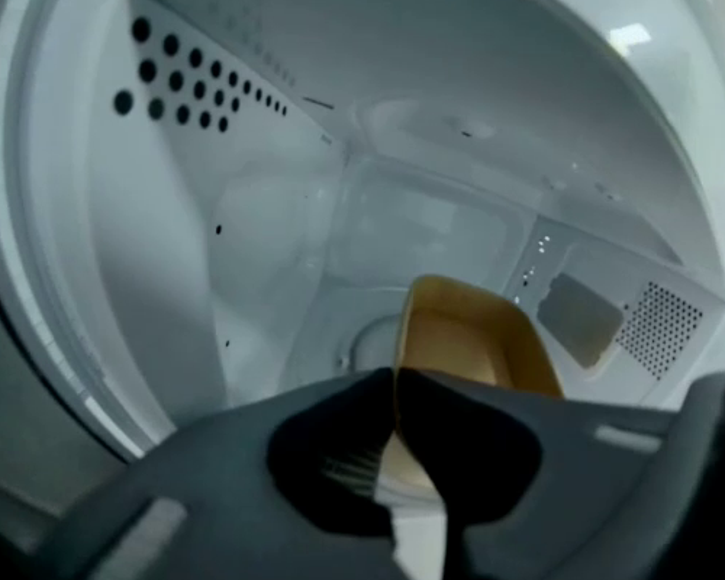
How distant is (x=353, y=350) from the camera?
0.224 meters

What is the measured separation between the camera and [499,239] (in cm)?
30.2

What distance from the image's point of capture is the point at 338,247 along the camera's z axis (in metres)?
0.315

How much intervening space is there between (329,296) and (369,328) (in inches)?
2.70

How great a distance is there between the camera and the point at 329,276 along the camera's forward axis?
319 mm

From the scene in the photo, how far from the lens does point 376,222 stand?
305 mm

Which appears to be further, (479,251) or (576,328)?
(479,251)

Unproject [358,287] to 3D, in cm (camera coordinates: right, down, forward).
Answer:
(-0.5, -0.3, 32.1)

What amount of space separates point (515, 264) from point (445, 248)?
12.5 cm

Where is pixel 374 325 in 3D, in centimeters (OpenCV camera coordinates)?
(1.4, 4.3, 26.1)

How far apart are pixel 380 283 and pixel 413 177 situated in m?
0.166

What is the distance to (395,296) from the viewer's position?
1.048ft

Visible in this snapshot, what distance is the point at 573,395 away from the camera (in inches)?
6.64

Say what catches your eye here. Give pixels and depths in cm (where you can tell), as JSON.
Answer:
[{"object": "pale rectangular plate", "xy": [579, 313], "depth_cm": 18.3}, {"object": "microwave", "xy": [276, 228]}, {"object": "tan container", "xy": [471, 337]}, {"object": "fine mesh panel", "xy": [661, 328]}]

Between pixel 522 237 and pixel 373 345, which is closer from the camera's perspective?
pixel 373 345

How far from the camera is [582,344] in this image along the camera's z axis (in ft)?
0.567

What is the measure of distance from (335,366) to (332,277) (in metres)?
0.148
